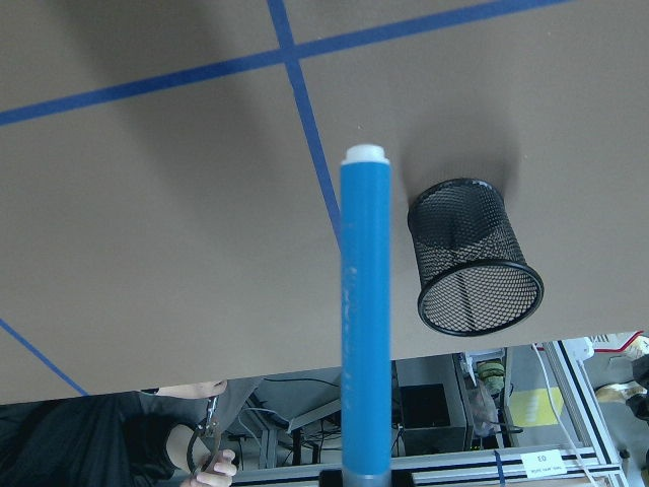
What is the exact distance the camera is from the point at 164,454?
1.045 metres

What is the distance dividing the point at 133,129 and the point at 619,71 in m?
0.346

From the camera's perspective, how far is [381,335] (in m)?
0.116

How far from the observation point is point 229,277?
18.52 inches

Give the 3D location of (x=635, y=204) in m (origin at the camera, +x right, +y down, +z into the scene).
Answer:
(0.266, -0.032, 0.399)

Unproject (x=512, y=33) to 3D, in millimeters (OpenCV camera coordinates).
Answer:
(120, -133, 298)

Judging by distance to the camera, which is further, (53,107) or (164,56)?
(53,107)

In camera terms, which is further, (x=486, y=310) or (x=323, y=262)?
(x=323, y=262)

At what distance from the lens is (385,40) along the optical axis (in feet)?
0.991

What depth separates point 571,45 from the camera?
30.3 centimetres

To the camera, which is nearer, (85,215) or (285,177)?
(285,177)

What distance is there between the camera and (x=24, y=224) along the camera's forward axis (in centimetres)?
42.0

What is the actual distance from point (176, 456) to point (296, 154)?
0.905 meters

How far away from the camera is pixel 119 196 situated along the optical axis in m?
0.396

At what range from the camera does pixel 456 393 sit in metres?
1.558

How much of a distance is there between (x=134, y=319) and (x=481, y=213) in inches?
15.18

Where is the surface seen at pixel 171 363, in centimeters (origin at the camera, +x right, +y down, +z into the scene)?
(-19.3, 15.4, 59.0)

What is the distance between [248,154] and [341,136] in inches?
2.90

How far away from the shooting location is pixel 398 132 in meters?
0.350

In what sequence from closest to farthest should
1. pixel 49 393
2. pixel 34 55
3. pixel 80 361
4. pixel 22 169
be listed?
pixel 34 55, pixel 22 169, pixel 80 361, pixel 49 393

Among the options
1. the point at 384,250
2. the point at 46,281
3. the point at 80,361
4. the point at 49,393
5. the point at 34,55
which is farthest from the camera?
the point at 49,393

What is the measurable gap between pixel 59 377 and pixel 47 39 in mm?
476

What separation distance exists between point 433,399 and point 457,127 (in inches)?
54.43
